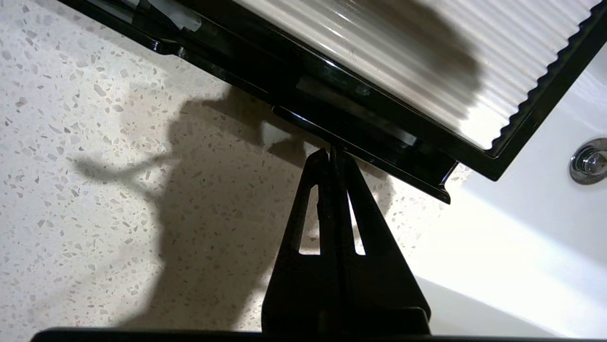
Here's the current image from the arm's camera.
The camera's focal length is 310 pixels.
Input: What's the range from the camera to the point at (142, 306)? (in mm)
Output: 213 mm
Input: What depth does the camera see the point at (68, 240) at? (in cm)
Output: 19.1 cm
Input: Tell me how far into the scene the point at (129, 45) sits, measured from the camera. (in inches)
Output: 6.1 in
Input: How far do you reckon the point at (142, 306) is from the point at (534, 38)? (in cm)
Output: 25.9 cm
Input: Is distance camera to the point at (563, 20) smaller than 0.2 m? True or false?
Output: true
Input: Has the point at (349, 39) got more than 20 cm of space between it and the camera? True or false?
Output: false
